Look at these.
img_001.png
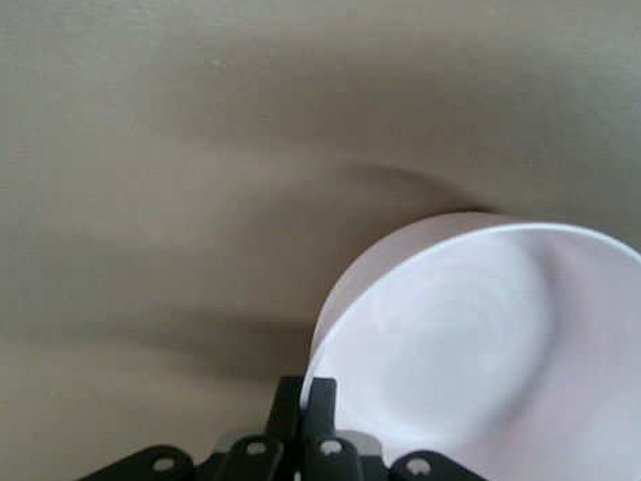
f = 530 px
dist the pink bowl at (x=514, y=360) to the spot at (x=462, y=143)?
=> 7.9 centimetres
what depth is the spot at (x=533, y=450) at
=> 18.2 centimetres
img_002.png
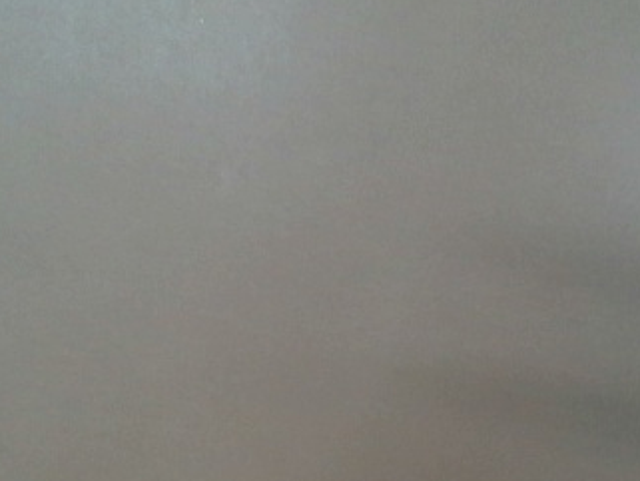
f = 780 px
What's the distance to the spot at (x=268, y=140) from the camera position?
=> 55.1 centimetres
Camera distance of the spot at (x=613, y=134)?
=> 53.1 centimetres
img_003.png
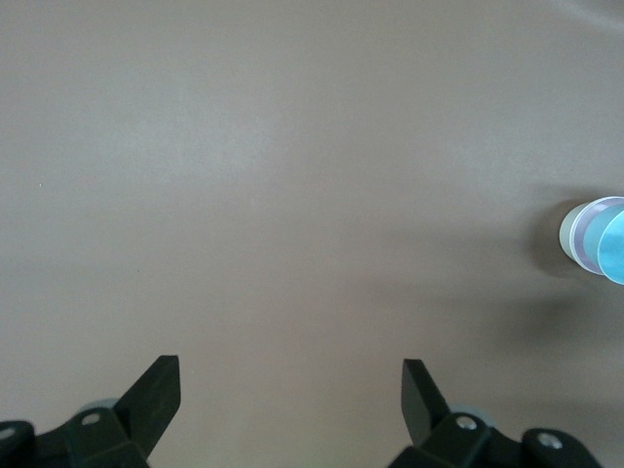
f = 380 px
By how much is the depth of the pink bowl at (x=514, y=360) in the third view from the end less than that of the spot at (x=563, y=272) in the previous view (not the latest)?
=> 35.9 centimetres
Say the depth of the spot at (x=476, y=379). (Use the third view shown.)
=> 64.5 centimetres
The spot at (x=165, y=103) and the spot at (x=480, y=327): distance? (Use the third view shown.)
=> 63.0 centimetres
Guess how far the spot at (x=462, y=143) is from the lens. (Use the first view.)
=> 17.4 centimetres
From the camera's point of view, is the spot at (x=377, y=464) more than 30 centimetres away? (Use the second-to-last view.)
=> Yes
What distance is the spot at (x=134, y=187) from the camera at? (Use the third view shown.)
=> 61.2 centimetres
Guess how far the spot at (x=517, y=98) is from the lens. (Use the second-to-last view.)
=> 53.4 centimetres
